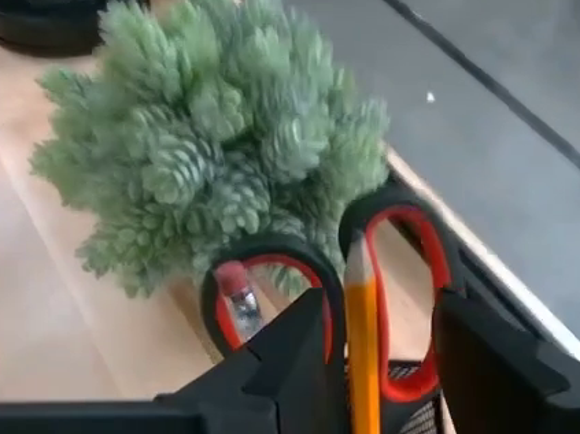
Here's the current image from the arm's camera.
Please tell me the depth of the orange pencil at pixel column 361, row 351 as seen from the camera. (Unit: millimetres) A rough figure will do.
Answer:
Around 113 mm.
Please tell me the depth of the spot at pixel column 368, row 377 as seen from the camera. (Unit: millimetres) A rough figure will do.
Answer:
Around 114 mm.
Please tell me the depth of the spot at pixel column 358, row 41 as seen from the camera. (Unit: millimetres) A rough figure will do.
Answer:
Around 1841 mm.
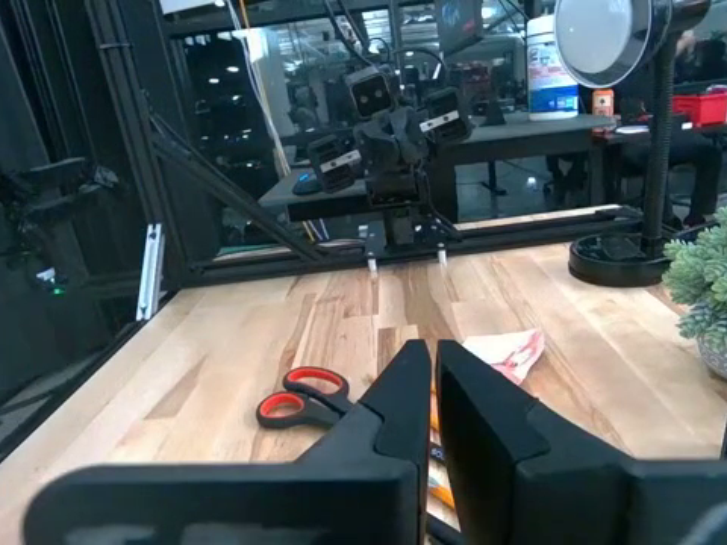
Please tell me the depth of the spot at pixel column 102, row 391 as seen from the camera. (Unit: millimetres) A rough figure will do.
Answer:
Around 505 mm.
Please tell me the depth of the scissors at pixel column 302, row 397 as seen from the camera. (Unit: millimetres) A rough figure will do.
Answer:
Around 413 mm.
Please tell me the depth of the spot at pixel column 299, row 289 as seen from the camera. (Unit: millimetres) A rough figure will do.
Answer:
Around 702 mm.
